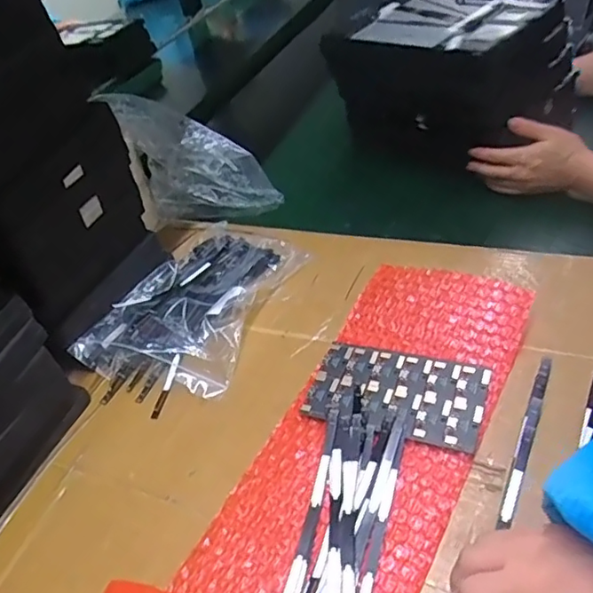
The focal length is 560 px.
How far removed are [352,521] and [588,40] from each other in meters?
0.96

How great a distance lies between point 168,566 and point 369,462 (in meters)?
0.15

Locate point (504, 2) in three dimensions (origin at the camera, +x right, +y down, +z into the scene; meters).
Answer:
(0.238, -0.337, 0.640)

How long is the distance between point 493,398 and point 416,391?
0.185ft

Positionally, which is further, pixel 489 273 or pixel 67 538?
pixel 489 273

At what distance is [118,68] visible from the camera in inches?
50.32

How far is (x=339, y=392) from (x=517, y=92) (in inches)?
16.03

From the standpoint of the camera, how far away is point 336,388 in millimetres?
451

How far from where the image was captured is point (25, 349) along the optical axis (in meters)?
0.43

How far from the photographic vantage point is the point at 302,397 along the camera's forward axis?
456 millimetres

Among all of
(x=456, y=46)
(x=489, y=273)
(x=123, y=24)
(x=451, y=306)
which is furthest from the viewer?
(x=123, y=24)

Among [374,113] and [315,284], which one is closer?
[315,284]

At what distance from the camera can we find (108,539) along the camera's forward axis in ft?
1.30

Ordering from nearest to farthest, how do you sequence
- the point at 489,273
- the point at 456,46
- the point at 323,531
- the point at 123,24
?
the point at 323,531, the point at 489,273, the point at 456,46, the point at 123,24

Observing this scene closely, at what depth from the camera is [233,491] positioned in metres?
0.40

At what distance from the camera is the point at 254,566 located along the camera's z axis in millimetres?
360

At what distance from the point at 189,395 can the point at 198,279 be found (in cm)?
14.3

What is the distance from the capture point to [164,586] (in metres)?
0.36

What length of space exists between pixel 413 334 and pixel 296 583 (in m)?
0.22

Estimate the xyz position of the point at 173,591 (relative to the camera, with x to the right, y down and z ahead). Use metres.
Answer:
(-0.078, 0.187, 0.355)

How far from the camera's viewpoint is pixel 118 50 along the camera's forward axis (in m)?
1.27

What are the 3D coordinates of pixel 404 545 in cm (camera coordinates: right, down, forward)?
(6.8, 15.7, 35.3)

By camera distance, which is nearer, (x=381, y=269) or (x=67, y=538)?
(x=67, y=538)
